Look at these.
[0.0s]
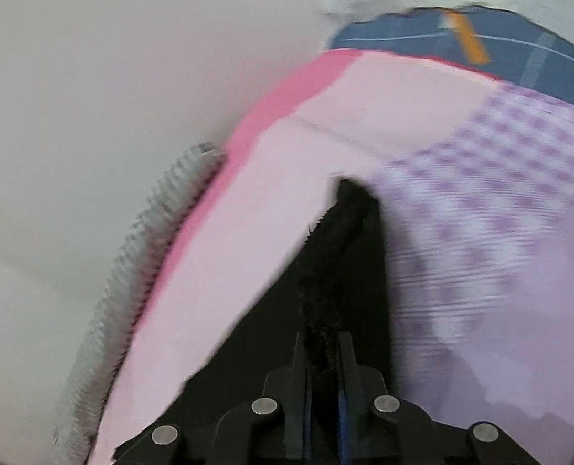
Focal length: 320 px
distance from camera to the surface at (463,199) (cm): 17.4
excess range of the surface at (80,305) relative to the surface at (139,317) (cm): 8.5
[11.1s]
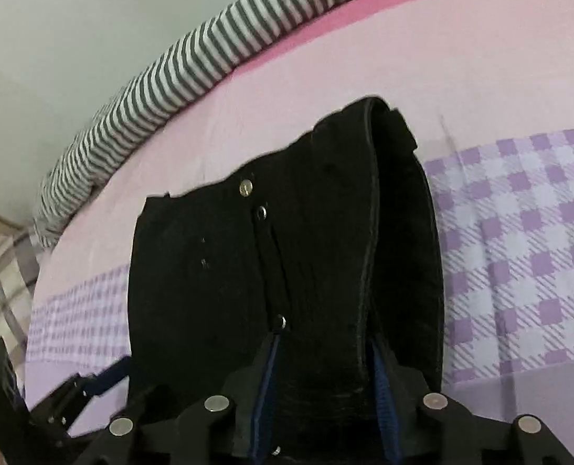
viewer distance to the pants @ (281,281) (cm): 17.1
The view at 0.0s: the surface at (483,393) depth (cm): 11.4
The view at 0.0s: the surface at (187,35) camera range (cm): 52.6
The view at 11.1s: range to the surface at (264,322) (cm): 17.2
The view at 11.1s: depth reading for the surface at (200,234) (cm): 23.0
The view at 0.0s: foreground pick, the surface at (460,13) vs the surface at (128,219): surface at (460,13)
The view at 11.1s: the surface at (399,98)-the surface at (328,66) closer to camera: surface at (399,98)
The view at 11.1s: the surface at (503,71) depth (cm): 18.7
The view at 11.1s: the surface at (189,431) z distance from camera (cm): 6.5
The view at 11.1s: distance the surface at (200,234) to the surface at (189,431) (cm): 17.5
